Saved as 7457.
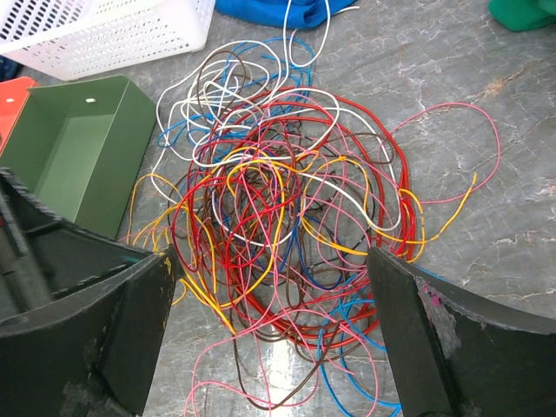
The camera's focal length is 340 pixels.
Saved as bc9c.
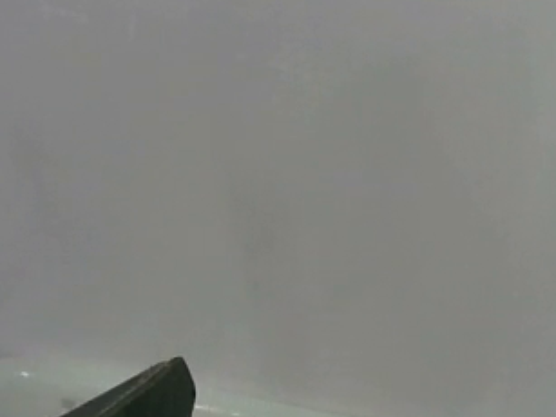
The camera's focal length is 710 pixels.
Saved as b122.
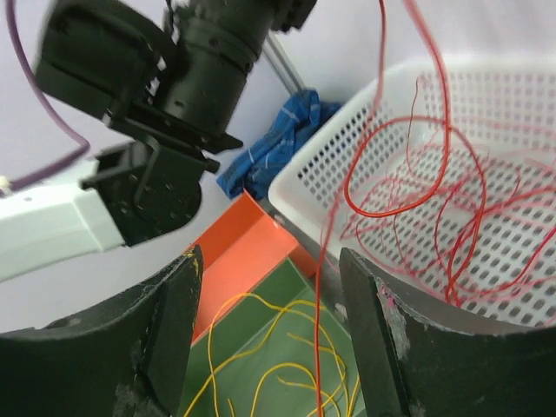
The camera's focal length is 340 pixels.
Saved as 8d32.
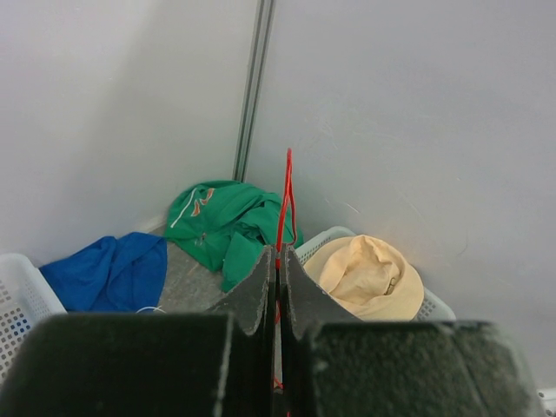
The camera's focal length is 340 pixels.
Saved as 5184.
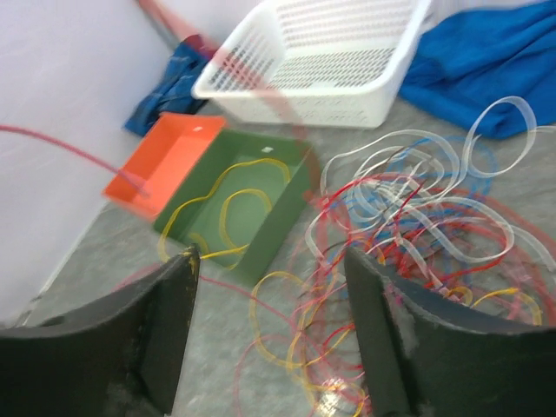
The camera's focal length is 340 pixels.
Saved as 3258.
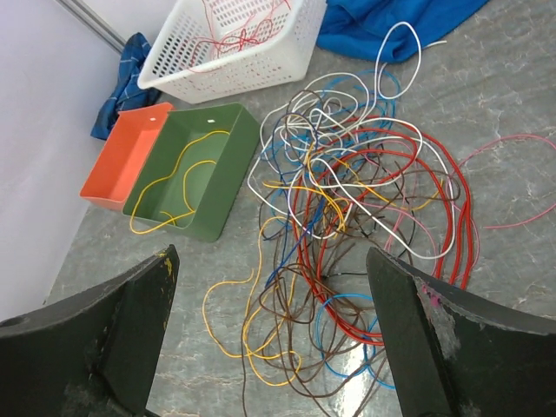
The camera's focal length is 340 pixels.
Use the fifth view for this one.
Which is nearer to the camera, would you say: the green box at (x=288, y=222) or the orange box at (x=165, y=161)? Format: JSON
{"result": "green box"}
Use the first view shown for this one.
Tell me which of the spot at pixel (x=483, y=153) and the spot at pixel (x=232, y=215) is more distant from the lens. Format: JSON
{"result": "spot at pixel (x=232, y=215)"}
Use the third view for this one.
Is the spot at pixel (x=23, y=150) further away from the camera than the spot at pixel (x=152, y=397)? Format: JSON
{"result": true}
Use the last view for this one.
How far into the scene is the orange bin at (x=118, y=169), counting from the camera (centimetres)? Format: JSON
{"result_cm": 72.2}
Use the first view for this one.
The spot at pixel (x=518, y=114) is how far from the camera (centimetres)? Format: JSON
{"result_cm": 28.2}
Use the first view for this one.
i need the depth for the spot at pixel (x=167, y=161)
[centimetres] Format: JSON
{"result_cm": 40.5}
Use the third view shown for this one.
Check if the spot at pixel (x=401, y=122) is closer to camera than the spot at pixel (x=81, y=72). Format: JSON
{"result": false}
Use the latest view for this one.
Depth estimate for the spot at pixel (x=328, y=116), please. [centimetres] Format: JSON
{"result_cm": 43.6}
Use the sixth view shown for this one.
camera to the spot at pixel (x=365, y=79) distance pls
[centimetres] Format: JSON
{"result_cm": 46.4}
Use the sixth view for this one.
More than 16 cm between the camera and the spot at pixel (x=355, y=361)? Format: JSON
{"result": true}
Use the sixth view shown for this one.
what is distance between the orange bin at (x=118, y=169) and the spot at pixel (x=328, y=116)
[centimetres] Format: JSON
{"result_cm": 49.6}
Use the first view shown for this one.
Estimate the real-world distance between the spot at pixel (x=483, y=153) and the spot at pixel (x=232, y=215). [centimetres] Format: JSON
{"result_cm": 23.1}
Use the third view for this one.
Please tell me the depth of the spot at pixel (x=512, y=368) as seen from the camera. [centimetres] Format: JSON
{"result_cm": 4.7}
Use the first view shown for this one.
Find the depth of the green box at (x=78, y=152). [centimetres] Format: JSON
{"result_cm": 47.3}
